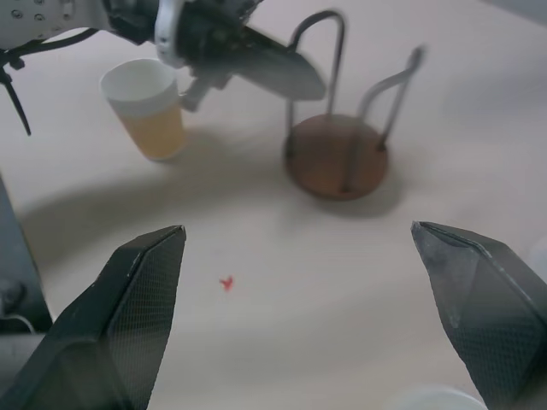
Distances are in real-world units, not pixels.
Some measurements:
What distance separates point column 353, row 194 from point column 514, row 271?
About 27.6 cm.
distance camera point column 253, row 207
About 33.6 cm.
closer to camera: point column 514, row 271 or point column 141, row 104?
Point column 514, row 271.
